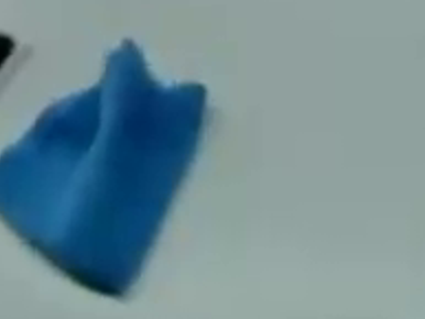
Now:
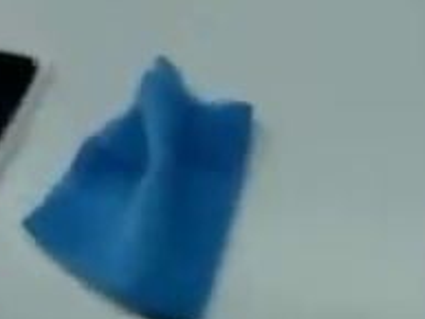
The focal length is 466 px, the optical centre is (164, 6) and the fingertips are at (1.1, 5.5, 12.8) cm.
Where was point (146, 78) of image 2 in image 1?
[111, 57]
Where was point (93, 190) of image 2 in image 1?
[45, 154]
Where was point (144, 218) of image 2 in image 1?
[87, 183]
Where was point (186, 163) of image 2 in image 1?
[137, 138]
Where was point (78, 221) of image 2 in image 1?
[25, 181]
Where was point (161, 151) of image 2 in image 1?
[112, 121]
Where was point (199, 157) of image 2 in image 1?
[151, 133]
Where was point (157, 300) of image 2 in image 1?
[89, 264]
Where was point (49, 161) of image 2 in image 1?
[9, 126]
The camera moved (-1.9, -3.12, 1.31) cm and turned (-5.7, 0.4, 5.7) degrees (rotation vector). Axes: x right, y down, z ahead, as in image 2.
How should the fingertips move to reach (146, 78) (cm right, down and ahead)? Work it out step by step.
Same point in image 1: (111, 57)
Lens distortion: small
Corrected for the turn = (111, 57) rotated by (5.7, -0.4, -5.7) degrees = (111, 16)
Disparity in y = 16 - 78 = -62 px
Pixels from centre = 16 - 6 = 10 px
Depth = (focal length * move down - pixels from centre * move ahead) / disparity = (466 * (-3.12) - 10 * 1.31) / (-62) = (-1453.92 - 13.1) / (-62) = -1467.02 / (-62) = 23.7 cm
Right of the camera = (x - centre x) * depth / focal length = (146 - 164) * 23.7 / 466 = -0.9 cm
Down from the camera = (y - centre y) * depth / focal length = (78 - 6) * 23.7 / 466 = 3.7 cm
Offset = (right, down, depth) - fingertips = (-0.9, 3.7, 23.7) - (1.1, 5.5, 12.8) = (-2.0, -1.8, 10.9) cm
Would closing now pinch that exact spot? no
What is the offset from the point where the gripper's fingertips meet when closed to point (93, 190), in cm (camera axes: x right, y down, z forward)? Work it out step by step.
Same point in image 1: (45, 154)
Lens distortion: significant, but it mostly cancels in the depth
Corrected for the turn = (45, 154) rotated by (5.7, -0.4, -5.7) degrees = (57, 115)
Disparity in y = 115 - 190 = -75 px
Pixels from centre = 115 - 6 = 109 px
Depth = (focal length * move down - pixels from centre * move ahead) / disparity = (466 * (-3.12) - 109 * 1.31) / (-75) = (-1453.92 - 142.79) / (-75) = -1596.71 / (-75) = 21.3 cm
Right of the camera ~ -3.4 cm
Down from the camera ~ 8.9 cm
Offset = (right, down, depth) - fingertips = (-3.4, 8.9, 21.3) - (1.1, 5.5, 12.8) = (-4.5, 3.4, 8.5) cm
Would closing now pinch that exact spot? no
